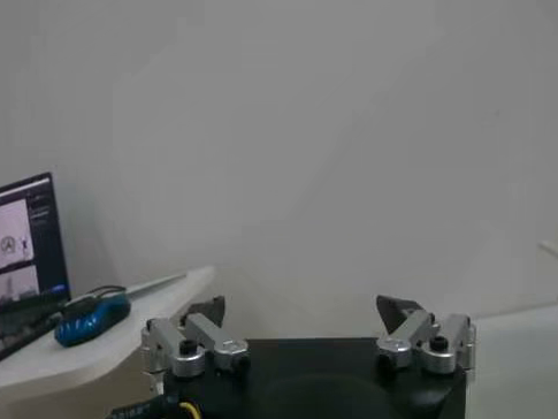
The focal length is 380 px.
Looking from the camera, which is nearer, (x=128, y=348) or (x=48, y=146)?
(x=128, y=348)

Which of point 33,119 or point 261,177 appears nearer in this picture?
point 261,177

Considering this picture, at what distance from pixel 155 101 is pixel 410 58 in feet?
1.501

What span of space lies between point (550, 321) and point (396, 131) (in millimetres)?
373

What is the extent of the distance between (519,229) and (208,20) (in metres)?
0.638

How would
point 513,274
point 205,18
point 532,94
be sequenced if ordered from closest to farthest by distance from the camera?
1. point 532,94
2. point 513,274
3. point 205,18

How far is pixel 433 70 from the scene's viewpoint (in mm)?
604

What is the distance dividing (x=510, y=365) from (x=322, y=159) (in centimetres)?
40.9

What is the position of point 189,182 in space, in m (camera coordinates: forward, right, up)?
(0.722, -0.171, 0.051)

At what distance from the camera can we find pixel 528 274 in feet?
2.016

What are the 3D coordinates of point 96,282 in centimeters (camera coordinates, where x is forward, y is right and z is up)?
(80.4, -39.1, -15.6)

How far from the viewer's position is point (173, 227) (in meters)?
0.744

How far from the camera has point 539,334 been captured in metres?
0.537

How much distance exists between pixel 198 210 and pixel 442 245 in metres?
0.445

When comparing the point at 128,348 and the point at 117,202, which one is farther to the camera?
the point at 117,202

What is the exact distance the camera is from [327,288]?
69.3cm

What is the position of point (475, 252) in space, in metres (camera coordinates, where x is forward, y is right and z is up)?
(0.628, 0.330, -0.072)

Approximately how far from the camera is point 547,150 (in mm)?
584

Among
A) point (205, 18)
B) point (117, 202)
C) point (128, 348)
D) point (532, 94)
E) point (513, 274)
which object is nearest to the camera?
point (128, 348)

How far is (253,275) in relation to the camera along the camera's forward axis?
28.39 inches

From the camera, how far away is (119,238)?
0.776 m

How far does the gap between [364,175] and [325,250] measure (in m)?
0.150

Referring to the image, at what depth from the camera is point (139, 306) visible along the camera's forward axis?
1.634 feet
